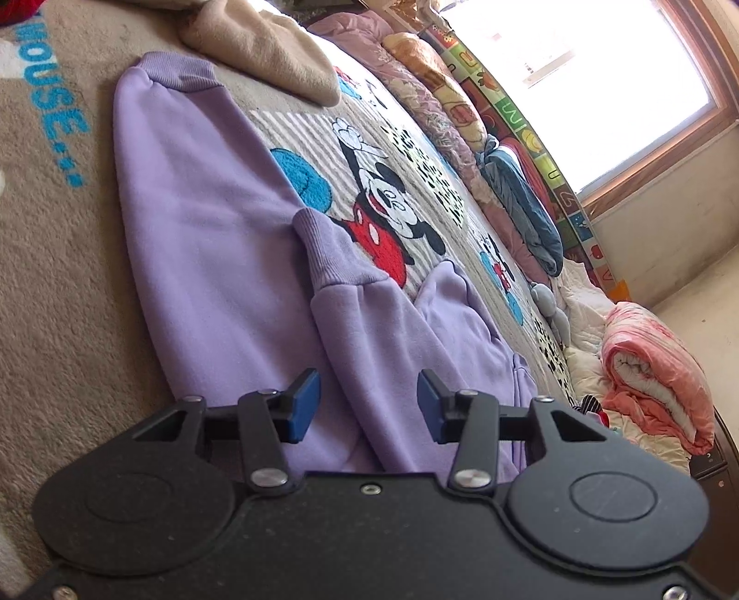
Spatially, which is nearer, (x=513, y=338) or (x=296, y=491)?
(x=296, y=491)

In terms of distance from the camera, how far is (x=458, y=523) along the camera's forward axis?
0.047m

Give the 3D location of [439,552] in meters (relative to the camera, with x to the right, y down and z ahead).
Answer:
(0.010, 0.039, 0.041)

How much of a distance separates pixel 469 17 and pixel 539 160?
831mm

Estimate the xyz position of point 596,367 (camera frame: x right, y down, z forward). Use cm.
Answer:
(76.5, 24.0, 98.0)

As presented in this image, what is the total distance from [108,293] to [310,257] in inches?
4.34

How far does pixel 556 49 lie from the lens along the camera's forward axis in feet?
4.149

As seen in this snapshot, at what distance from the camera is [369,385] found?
0.175 metres

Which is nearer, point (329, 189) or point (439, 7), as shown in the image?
point (329, 189)

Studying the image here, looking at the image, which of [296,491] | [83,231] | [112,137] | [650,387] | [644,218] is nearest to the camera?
[296,491]

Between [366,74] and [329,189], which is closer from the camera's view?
[329,189]

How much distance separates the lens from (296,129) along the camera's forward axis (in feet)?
1.078

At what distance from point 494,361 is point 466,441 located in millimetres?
332

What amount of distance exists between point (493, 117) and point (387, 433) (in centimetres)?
169.4

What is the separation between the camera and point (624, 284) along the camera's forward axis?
1623mm

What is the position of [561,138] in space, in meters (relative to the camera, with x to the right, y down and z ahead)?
(1.027, -0.857, 1.516)

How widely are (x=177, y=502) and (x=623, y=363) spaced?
1.176 meters

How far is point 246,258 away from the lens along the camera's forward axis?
6.77 inches

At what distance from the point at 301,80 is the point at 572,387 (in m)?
1.070

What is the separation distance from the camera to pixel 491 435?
76 mm

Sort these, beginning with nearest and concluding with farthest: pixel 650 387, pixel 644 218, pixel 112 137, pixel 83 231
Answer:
pixel 83 231, pixel 112 137, pixel 650 387, pixel 644 218

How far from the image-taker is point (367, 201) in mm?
367

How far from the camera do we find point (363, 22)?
1.116m
